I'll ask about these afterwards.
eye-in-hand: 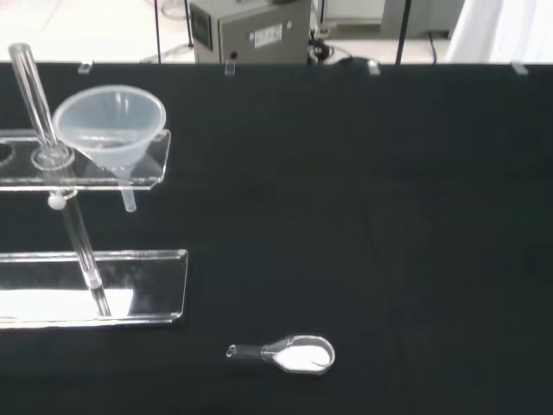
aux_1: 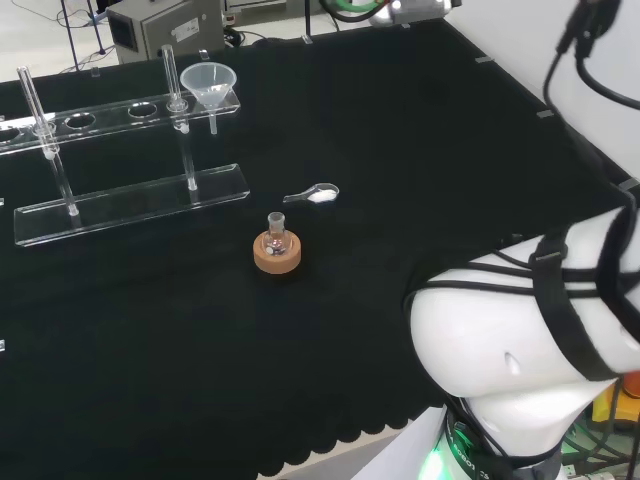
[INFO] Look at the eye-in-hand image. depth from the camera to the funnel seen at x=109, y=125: 0.47 m
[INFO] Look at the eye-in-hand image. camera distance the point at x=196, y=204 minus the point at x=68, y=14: -2.07 m
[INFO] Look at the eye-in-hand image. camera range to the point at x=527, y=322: 0.58 m
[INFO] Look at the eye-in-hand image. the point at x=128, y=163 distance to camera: 0.45 m
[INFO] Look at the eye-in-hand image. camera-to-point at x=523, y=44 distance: 1.39 m
